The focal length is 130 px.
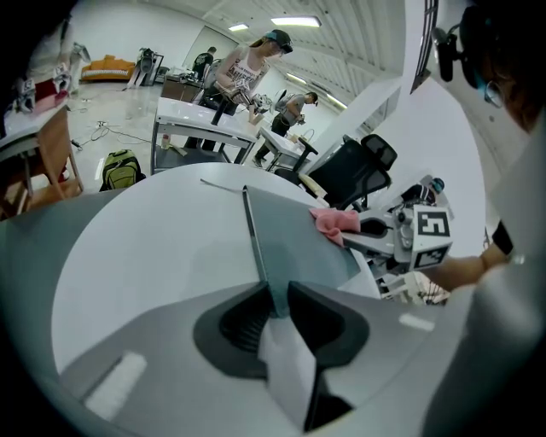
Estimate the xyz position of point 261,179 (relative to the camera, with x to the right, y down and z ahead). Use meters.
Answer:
(-0.025, -0.065, 0.221)

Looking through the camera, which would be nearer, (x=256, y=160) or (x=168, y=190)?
(x=168, y=190)

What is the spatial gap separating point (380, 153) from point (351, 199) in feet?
1.606

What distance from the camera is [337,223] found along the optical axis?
211mm

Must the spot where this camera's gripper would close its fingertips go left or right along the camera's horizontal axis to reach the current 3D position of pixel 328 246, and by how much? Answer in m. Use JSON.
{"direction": "right", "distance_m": 0.076}

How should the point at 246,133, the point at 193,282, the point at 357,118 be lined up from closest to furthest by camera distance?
the point at 193,282 → the point at 246,133 → the point at 357,118

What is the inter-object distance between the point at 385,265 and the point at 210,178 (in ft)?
1.025

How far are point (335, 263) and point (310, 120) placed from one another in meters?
5.412

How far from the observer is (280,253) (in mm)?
132

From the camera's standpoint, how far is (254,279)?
0.360 feet

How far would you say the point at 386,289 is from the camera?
192.2cm

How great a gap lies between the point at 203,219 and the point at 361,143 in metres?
1.349

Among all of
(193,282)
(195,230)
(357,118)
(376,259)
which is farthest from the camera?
(357,118)

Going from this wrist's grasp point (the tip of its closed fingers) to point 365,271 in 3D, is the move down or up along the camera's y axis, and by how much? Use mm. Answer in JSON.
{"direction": "down", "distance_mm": 82}

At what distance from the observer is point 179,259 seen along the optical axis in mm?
84

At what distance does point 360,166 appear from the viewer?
96.2cm

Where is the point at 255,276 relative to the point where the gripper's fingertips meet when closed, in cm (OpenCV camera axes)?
(-2.7, 0.2, 0.2)

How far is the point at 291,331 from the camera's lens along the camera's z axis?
0.316 ft

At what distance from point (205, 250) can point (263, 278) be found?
0.057m

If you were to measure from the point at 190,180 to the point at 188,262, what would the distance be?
3.68 inches

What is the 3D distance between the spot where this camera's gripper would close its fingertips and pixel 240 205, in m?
0.095

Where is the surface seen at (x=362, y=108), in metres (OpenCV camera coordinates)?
(1.183, -1.478, 1.247)

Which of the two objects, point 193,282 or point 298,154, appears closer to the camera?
point 193,282

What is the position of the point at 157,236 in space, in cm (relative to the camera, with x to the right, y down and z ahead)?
(-9.5, 1.6, 8.1)

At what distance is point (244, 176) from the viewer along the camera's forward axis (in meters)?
0.195

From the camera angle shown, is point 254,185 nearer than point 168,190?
No

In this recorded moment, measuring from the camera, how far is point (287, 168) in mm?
1596
